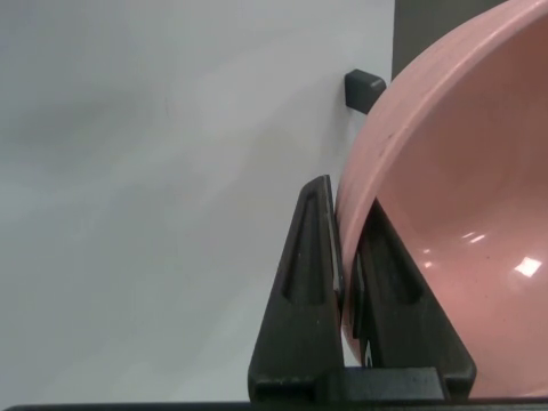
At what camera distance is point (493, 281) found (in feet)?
0.498

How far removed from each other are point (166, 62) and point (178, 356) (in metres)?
0.183

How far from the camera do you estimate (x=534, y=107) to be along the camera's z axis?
0.129 meters

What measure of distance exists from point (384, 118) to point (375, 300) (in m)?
0.045

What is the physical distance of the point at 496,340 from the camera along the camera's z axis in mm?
143

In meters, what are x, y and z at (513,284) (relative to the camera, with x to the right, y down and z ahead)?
(0.102, 0.034, 0.150)

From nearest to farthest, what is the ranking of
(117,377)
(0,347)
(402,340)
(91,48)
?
(402,340), (91,48), (0,347), (117,377)

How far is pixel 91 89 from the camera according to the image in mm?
143

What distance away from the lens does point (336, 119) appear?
0.243 metres

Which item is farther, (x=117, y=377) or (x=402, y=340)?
(x=117, y=377)

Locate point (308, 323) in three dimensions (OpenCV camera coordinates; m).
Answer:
(0.007, 0.023, 0.073)

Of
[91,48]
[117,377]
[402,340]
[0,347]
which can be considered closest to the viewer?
[402,340]

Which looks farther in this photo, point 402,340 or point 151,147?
point 151,147

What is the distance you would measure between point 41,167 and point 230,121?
0.083 meters

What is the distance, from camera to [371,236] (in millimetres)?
91

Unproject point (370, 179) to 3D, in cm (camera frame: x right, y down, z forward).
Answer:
(2.2, -0.6, 8.3)

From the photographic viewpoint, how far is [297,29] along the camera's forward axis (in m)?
0.190

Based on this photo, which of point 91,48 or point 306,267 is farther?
point 91,48

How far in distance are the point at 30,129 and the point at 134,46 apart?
47 millimetres

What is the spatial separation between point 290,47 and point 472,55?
0.440ft

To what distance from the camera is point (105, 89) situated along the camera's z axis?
0.146 m

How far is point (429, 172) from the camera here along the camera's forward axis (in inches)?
5.55
